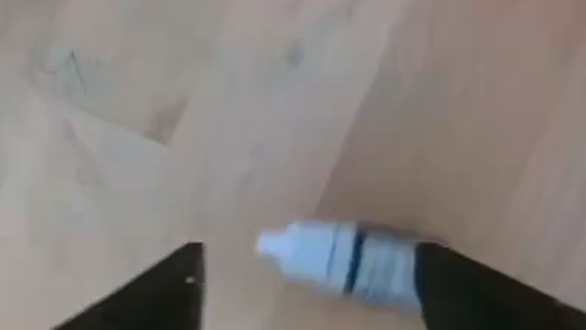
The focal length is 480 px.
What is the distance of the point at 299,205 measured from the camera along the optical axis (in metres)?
0.136

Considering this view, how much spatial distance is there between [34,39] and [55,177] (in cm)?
4.2

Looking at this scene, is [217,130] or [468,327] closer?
[468,327]

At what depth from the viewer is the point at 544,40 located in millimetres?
131

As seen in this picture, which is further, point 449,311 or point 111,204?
point 111,204

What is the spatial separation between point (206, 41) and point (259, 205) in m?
0.049

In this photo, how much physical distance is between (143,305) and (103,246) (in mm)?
77

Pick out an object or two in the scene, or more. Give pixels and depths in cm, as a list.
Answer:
- small dropper bottle [352,264]: 12.4 cm

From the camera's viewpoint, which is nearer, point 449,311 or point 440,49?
point 449,311

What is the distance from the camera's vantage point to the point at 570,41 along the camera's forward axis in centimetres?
13.0

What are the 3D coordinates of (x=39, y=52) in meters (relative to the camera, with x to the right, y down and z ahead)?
(-0.077, -0.034, 0.140)

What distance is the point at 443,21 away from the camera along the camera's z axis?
0.434 feet

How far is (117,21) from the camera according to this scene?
13.9 centimetres

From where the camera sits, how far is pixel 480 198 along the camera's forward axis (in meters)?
0.133

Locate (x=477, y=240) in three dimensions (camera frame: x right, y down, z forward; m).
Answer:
(0.050, 0.021, 0.133)

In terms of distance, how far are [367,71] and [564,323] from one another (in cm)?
8.3

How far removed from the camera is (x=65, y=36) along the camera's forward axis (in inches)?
5.50

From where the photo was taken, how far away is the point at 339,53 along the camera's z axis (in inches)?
5.29
